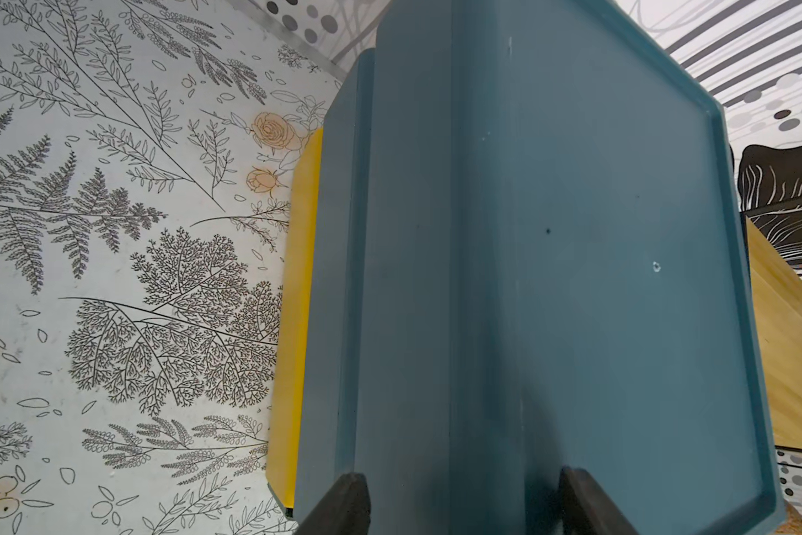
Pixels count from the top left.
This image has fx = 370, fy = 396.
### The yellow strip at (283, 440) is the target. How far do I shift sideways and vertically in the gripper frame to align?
left 9.5 centimeters / down 8.0 centimeters

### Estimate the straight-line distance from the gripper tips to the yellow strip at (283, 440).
roughly 14.9 centimeters

